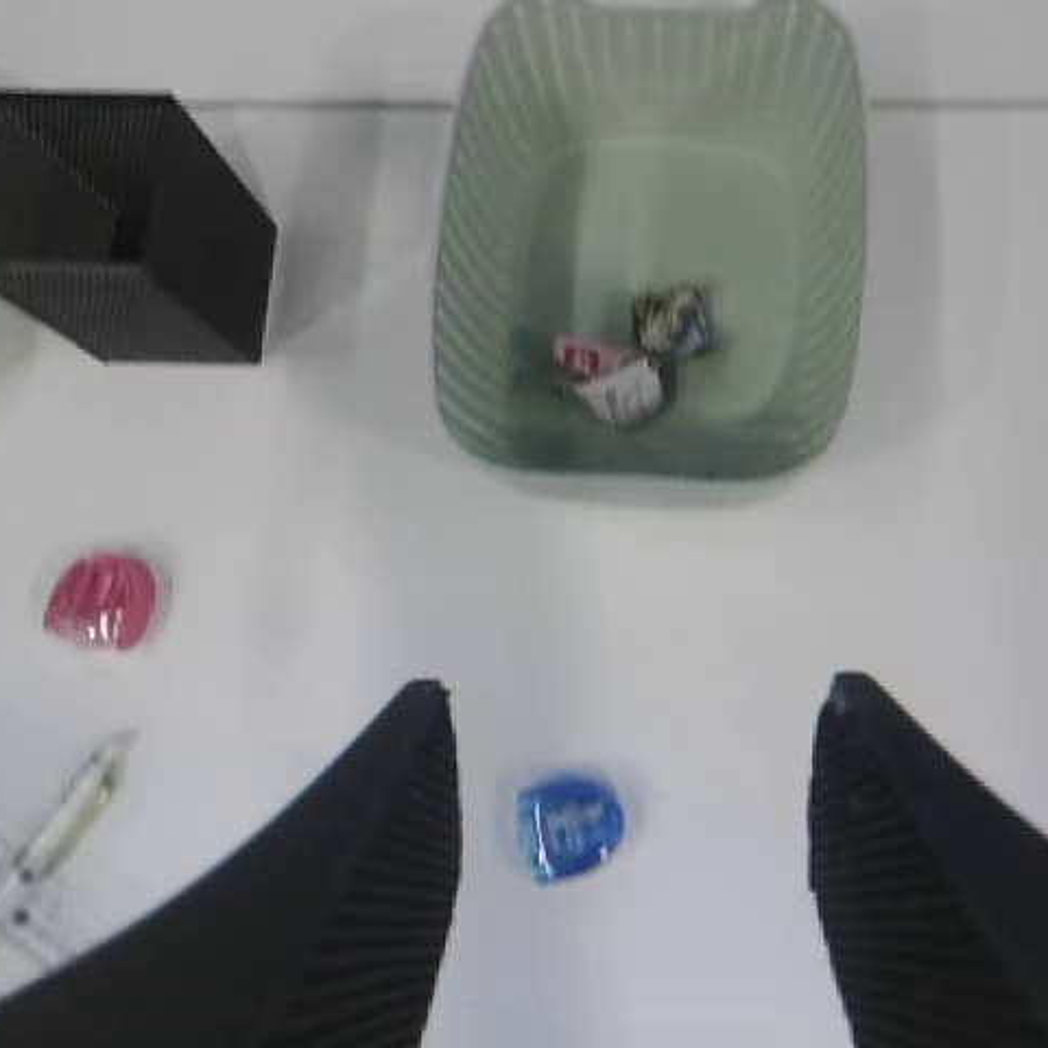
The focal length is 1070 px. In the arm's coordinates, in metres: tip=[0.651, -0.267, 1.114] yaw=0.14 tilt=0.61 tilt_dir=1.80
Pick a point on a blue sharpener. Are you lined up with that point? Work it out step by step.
Blue sharpener: at (570, 826)
Going straight down, the gripper lands at: (663, 685)
Gap right in the picture: about -0.036 m
Gap up in the picture: about -0.052 m
Picture right, in the arm's axes = (cos(yaw), sin(yaw)) = (cos(0.14), sin(0.14)) = (0.990, 0.140)
Picture up, in the arm's axes = (-sin(yaw), cos(yaw)) = (-0.140, 0.990)
Move = gap right * picture right + gap up * picture up = -0.036 * (0.990, 0.140) + (-0.052) * (-0.140, 0.990) = (-0.028, -0.057) m
Goal = tip + move = (0.651, -0.267) + (-0.028, -0.057) = (0.623, -0.324) m
Distance to move = sqrt((-0.028)^2 + (-0.057)^2) = 0.064 m
Lined up (within 0.02 m)? 0.064 >= 0.02, so no
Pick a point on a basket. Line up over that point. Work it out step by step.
Basket: at (483, 263)
Going straight down, the gripper lands at: (663, 685)
Gap right in the picture: about -0.072 m
Gap up in the picture: about 0.175 m
Picture right, in the arm's axes = (cos(yaw), sin(yaw)) = (cos(0.14), sin(0.14)) = (0.990, 0.140)
Picture up, in the arm's axes = (-sin(yaw), cos(yaw)) = (-0.140, 0.990)
Move = gap right * picture right + gap up * picture up = -0.072 * (0.990, 0.140) + 0.175 * (-0.140, 0.990) = (-0.096, 0.163) m
Goal = tip + move = (0.651, -0.267) + (-0.096, 0.163) = (0.555, -0.104) m
Distance to move = sqrt((-0.096)^2 + 0.163^2) = 0.189 m
Lined up before moving (within 0.02 m)? 0.189 >= 0.02, so no
